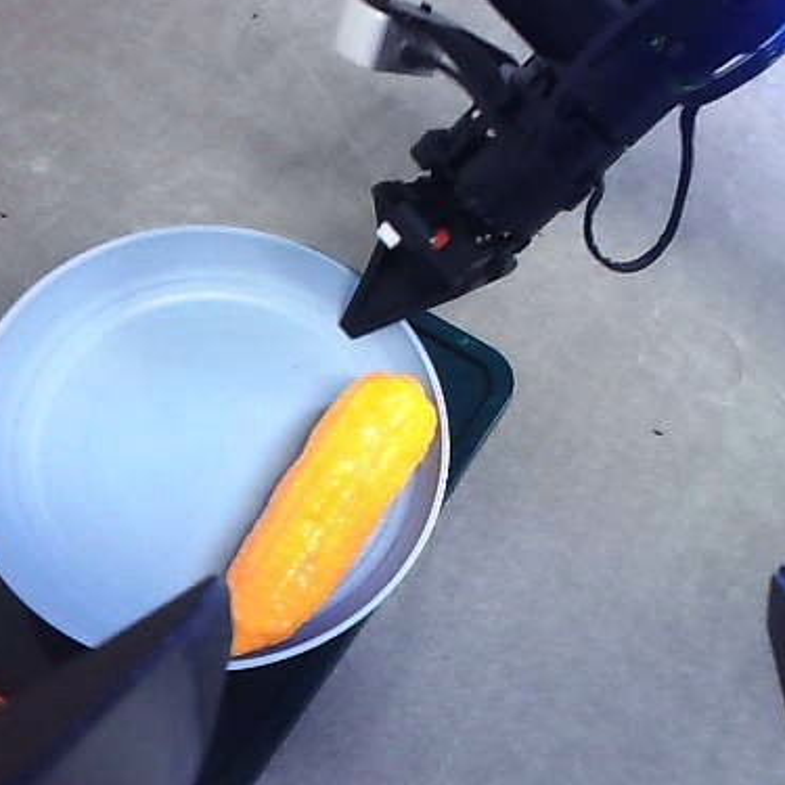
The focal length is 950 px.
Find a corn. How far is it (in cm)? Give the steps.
Location: (331, 505)
Edges: (277, 485), (366, 544)
Apparent size = √((366 - 277)² + (544 - 485)²) = 107 px
Physical size ≈ 4.8 cm
Distance = focal length · physical size / apparent size = 950 · 4.8 / 107 = 42.6 cm
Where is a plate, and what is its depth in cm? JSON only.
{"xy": [135, 411], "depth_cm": 46.4}
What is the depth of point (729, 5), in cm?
32.6
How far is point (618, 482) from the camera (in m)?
0.50
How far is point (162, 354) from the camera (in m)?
0.47
